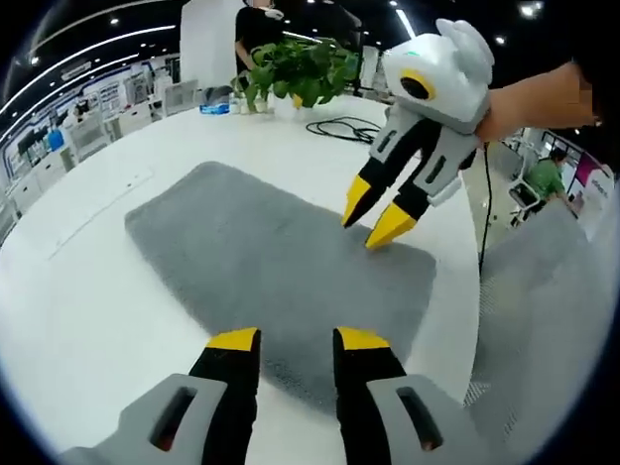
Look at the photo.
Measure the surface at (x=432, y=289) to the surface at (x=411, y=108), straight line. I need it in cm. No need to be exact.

19

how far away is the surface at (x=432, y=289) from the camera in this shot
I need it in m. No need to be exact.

0.20

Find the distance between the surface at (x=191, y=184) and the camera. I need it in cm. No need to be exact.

30

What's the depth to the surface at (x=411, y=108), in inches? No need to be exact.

6

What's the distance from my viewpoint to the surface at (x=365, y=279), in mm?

206

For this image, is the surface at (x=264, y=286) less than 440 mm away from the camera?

yes

